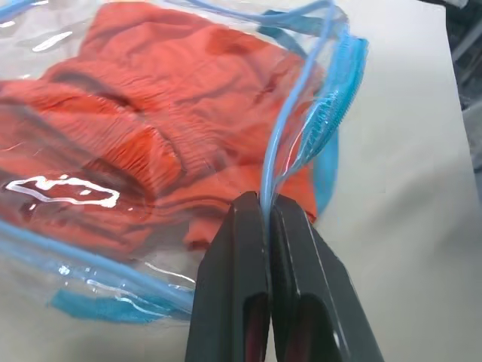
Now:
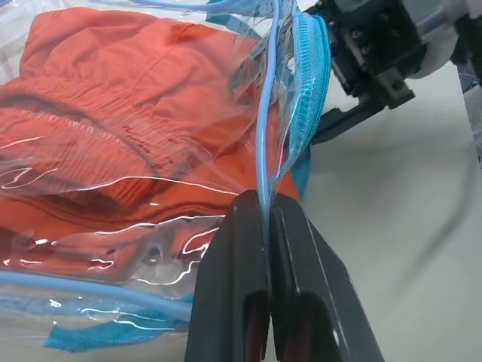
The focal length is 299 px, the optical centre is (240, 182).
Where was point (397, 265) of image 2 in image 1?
[402, 256]
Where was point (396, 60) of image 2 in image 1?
moved
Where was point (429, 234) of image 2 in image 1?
[432, 231]
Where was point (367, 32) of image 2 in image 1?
moved
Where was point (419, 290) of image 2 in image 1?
[421, 280]
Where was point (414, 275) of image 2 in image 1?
[417, 267]
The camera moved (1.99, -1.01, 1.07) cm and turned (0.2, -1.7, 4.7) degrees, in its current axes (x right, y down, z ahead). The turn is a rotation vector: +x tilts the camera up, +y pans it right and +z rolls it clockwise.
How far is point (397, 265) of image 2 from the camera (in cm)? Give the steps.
In image 1: (402, 256)
Lens distortion: small
Without the rotation = (402, 256) rotated by (-0.2, 1.7, -4.7) degrees = (420, 244)
Disparity in x = 420 − 397 = 23 px
Pixels from centre = 420 − 240 = 180 px
Depth = (focal length × move right − pixels from centre × move ahead) / disparity = (299 × 1.99 − 180 × 1.07) / 23 = (595.01 − 192.6) / 23 = 402.41 / 23 = 17.5 cm
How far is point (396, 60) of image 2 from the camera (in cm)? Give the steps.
In image 1: it moved, so can't triangulate
Estimated depth ≈ 16.1 cm
